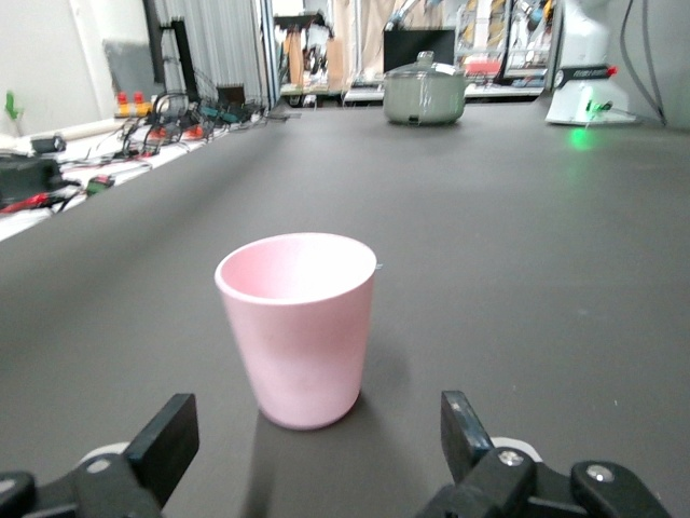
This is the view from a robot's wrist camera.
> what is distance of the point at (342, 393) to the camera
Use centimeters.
about 20.8 cm
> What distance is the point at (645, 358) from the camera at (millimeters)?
about 250 mm
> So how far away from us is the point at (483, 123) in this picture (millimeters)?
about 1233 mm
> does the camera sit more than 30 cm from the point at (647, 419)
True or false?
false
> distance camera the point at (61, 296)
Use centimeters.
about 35.0 cm
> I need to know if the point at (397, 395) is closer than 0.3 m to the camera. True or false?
true
